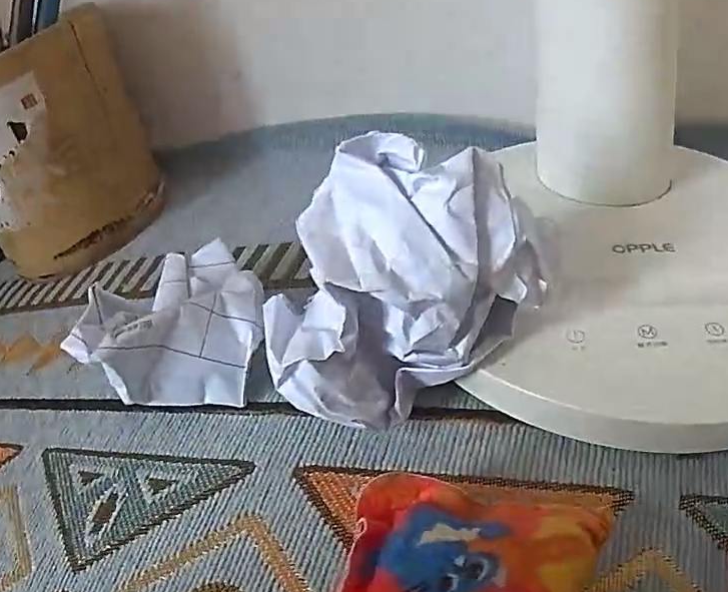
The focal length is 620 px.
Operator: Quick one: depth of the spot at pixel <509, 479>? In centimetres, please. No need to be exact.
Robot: ~14cm.
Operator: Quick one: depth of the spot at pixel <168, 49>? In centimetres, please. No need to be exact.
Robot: ~30cm.
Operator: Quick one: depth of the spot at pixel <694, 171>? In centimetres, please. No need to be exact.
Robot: ~21cm.
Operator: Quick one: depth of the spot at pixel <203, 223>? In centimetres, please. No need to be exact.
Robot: ~29cm.
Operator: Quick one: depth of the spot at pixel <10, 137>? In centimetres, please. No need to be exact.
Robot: ~24cm.
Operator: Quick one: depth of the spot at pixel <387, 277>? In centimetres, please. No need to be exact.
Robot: ~14cm.
